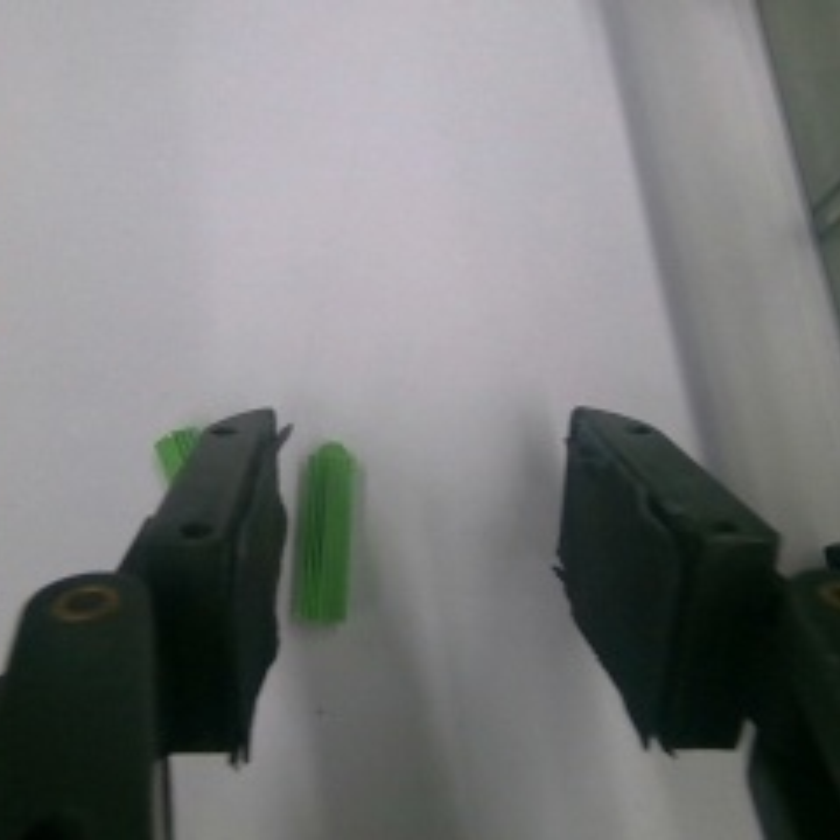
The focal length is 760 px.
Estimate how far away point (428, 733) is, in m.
0.109
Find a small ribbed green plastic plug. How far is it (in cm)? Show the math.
Pixel: (323, 530)
Endpoints: (320, 620), (329, 442)
Size in pixels = √((329 − 320)² + (620 − 442)²) = 178 px
Physical size ≈ 2.6 cm
Depth = focal length × physical size / size in pixels = 760 × 2.6 / 178 = 11.1 cm
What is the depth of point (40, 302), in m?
0.124
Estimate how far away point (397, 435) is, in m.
0.116
